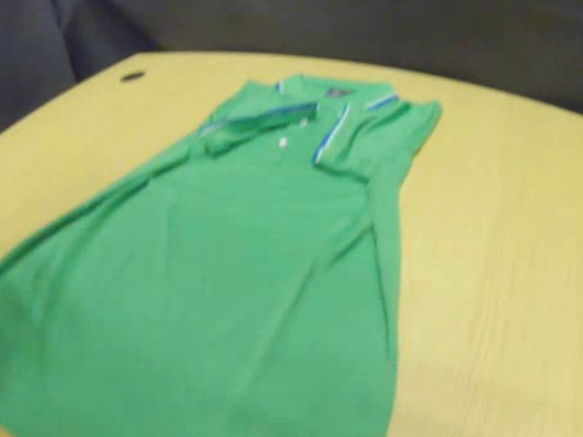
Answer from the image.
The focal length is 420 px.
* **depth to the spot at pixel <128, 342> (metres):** 0.264
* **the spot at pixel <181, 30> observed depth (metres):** 0.785
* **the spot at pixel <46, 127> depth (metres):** 0.615
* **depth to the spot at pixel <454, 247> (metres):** 0.318
